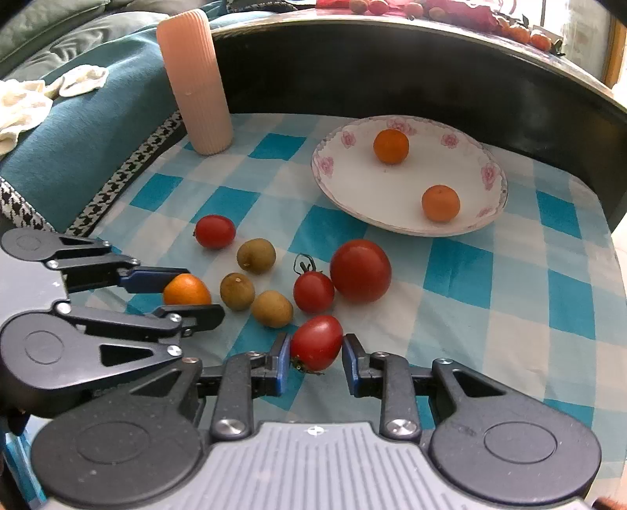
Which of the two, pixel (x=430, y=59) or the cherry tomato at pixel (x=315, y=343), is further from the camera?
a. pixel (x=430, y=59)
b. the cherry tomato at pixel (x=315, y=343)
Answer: a
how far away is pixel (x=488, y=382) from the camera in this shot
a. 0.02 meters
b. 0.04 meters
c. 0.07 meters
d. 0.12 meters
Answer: c
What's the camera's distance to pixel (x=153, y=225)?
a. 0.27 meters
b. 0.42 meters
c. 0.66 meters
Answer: a
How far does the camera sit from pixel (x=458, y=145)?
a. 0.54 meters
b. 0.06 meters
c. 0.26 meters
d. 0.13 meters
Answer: c
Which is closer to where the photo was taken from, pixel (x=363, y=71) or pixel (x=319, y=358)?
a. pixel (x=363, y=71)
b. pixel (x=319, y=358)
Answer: b
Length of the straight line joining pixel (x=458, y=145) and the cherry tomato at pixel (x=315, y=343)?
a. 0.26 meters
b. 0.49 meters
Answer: a
